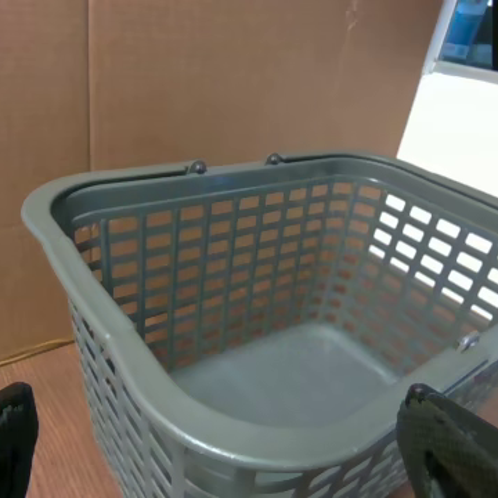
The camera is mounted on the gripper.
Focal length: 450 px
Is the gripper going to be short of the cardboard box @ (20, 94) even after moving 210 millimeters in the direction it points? Yes.
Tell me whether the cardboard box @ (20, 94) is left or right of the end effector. Left.
